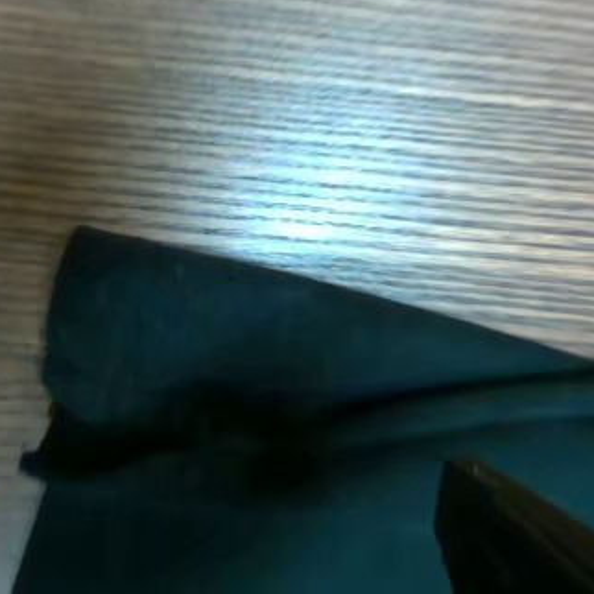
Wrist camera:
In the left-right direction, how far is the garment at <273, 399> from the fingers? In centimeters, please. Right: 1.5 centimeters.
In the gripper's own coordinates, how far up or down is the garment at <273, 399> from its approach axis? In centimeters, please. Down: 2.4 centimeters.
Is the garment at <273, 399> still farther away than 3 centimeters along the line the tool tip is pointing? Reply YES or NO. YES.
